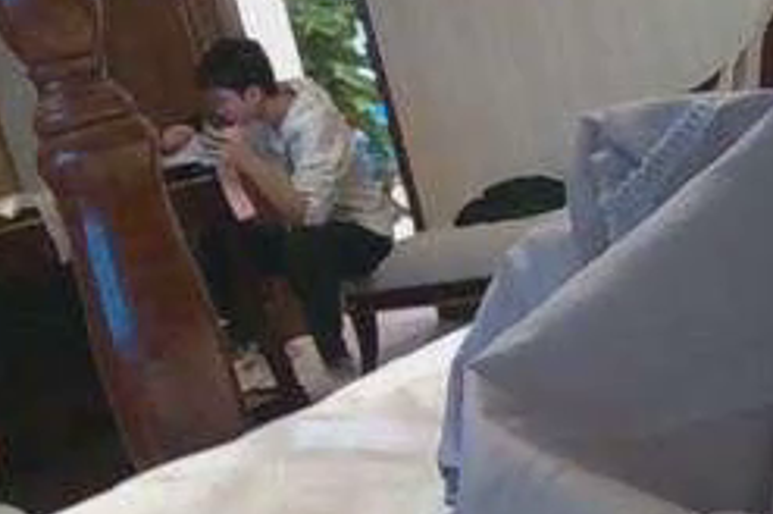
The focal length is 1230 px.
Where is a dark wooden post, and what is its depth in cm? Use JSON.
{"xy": [151, 324], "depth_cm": 91.9}
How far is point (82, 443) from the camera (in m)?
3.50
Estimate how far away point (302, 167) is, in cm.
383.1
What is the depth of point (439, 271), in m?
3.88
